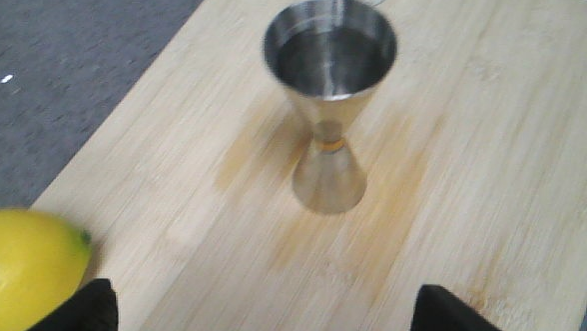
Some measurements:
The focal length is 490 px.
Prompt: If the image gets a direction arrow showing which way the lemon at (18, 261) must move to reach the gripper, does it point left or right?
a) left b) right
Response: b

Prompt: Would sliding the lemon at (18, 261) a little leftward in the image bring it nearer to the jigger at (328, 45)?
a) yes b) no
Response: b

